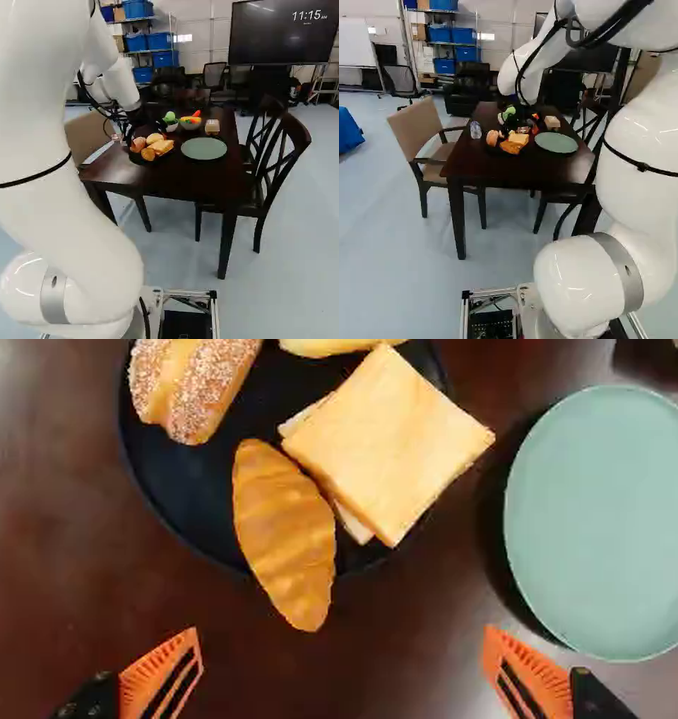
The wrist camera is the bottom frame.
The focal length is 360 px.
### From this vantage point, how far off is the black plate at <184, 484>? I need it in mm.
Approximately 263 millimeters.

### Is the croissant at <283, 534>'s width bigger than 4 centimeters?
Yes.

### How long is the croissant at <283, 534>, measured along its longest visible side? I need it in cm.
Approximately 11.8 centimeters.

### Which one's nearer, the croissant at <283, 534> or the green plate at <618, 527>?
The croissant.

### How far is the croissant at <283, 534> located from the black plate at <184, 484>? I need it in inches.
Approximately 3.7 inches.

